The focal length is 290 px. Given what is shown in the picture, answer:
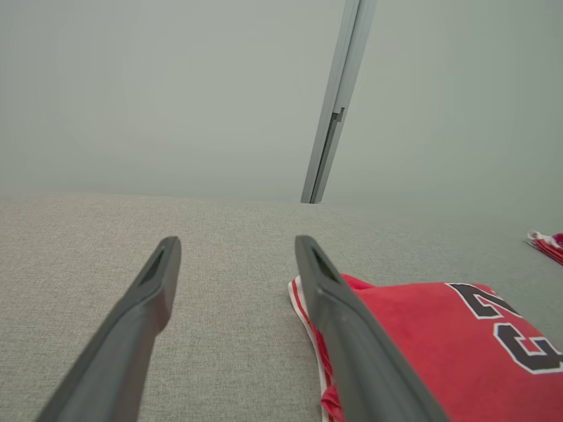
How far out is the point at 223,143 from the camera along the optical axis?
0.727m

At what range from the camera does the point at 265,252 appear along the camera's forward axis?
33.9 cm

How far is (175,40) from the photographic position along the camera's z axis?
600 millimetres

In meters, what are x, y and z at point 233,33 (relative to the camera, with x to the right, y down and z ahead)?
(-0.103, -0.385, 0.622)

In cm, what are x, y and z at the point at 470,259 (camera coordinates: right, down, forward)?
(25.4, 6.6, 41.4)

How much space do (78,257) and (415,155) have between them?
85.0cm

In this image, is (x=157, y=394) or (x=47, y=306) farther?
(x=47, y=306)

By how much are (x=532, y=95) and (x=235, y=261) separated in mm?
964

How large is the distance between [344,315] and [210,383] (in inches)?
6.53

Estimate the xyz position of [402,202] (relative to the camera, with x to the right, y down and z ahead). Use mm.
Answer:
(359, -24, 915)

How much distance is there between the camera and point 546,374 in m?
0.215

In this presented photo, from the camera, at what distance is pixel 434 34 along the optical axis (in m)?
0.719

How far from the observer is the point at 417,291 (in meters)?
0.264

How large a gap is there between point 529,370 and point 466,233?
329mm

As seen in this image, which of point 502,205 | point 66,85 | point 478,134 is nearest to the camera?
point 66,85

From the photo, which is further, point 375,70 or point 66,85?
point 375,70

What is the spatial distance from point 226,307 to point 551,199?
1217 mm

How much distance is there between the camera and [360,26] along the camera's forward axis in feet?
2.239

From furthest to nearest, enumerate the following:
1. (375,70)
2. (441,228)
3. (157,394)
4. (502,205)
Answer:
(502,205), (375,70), (441,228), (157,394)

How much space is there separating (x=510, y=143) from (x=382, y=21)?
53.0 cm

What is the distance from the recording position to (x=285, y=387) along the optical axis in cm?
20.1

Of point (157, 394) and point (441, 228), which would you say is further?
point (441, 228)

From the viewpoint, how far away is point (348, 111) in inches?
30.14
